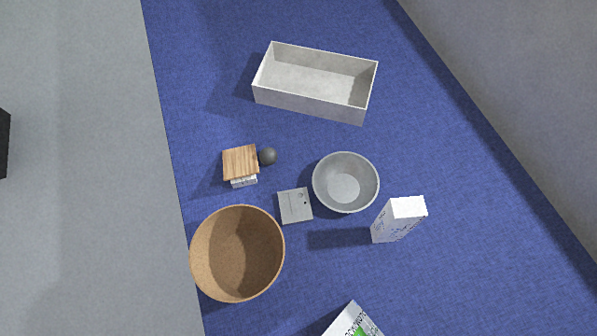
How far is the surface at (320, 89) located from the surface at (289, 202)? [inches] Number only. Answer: 12.1
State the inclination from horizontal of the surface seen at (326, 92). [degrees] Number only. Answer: 0
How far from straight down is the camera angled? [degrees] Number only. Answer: 26
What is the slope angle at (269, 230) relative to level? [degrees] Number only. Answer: 75
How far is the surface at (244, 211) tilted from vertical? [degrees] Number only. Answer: 10
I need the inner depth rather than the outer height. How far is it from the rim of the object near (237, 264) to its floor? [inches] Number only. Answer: 3.4
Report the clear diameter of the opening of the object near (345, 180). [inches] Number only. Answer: 4.9
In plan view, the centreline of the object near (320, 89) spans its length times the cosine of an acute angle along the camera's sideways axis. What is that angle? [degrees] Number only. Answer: 16
